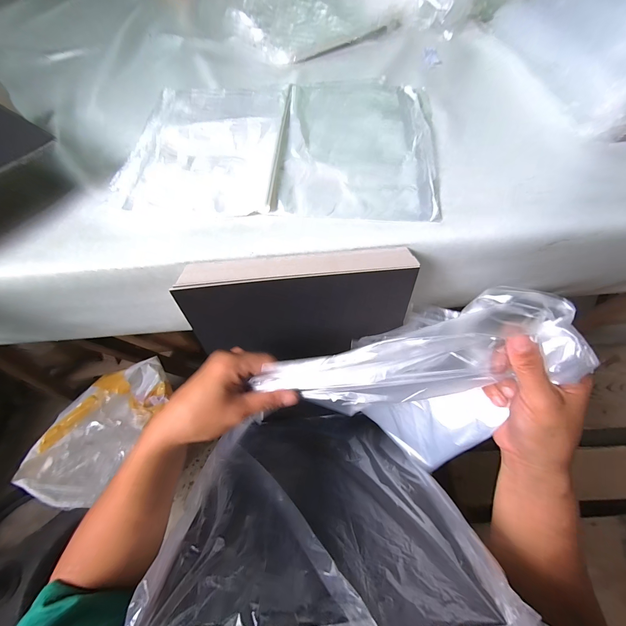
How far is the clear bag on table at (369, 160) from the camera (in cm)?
39.5
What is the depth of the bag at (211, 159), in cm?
40.2
